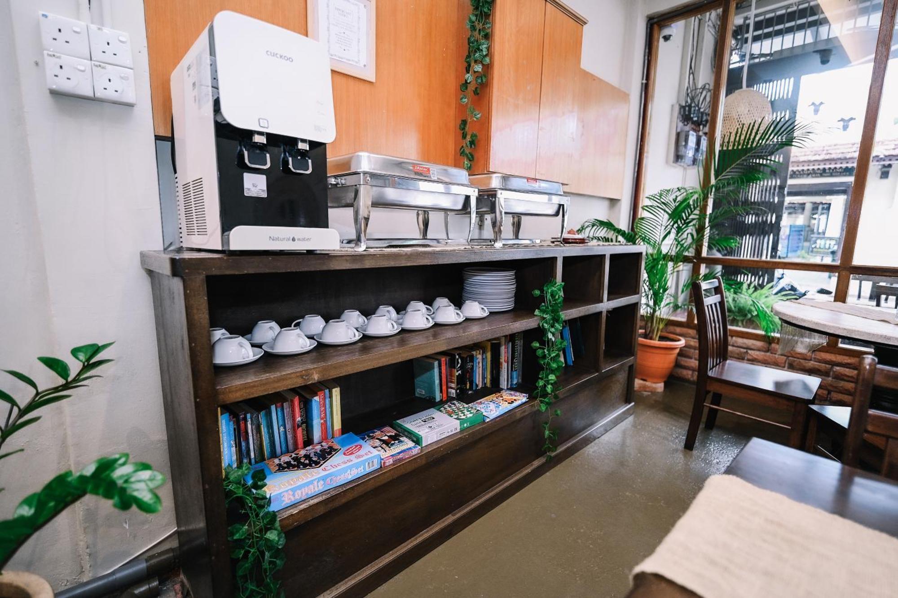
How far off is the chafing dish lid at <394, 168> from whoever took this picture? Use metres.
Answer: around 1.442 m
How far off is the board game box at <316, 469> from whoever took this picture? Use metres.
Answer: around 1.302 m
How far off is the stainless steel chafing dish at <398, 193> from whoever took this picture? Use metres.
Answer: around 1.489 m
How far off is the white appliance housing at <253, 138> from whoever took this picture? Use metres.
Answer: around 1.076 m
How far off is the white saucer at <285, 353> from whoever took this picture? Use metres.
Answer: around 1.287 m
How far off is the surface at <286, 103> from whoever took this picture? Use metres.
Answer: around 1.091 m
